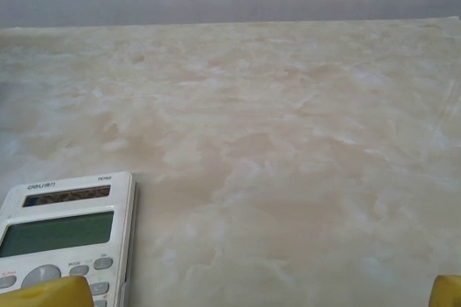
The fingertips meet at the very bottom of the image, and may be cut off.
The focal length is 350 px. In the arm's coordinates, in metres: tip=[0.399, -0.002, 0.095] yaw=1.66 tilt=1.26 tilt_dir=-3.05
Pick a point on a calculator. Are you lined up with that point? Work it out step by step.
Calculator: at (59, 248)
Where the gripper would land, going straight down: below the picture
Gap right in the picture ≈ -0.110 m
Gap up in the picture ≈ 0.060 m
Picture right, in the arm's axes = (cos(yaw), sin(yaw)) = (cos(1.66), sin(1.66)) = (-0.089, 0.996)
Picture up, in the arm's axes = (-sin(yaw), cos(yaw)) = (-0.996, -0.089)
Move = gap right * picture right + gap up * picture up = -0.110 * (-0.089, 0.996) + 0.060 * (-0.996, -0.089) = (-0.050, -0.115) m
Target = tip + move = (0.399, -0.002) + (-0.050, -0.115) = (0.349, -0.117) m
Distance to move = sqrt((-0.050)^2 + (-0.115)^2) = 0.125 m
Lined up (within 0.02 m)? 0.125 >= 0.02, so no
